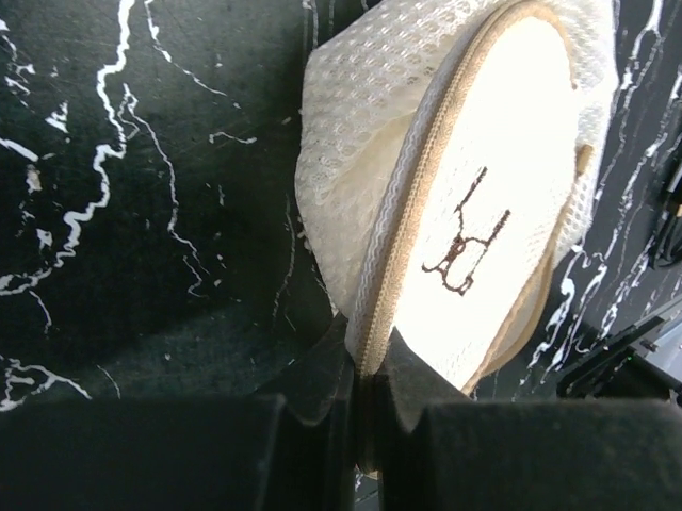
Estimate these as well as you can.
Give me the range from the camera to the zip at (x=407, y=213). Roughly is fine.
Close to 9 cm.
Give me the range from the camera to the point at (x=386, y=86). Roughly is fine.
Close to 11 cm.
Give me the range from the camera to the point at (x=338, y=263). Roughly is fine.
Close to 12 cm.
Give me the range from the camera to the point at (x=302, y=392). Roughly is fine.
Close to 8 cm.
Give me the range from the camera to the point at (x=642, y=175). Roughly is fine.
Close to 29 cm.
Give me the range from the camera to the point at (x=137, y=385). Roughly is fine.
Close to 15 cm.
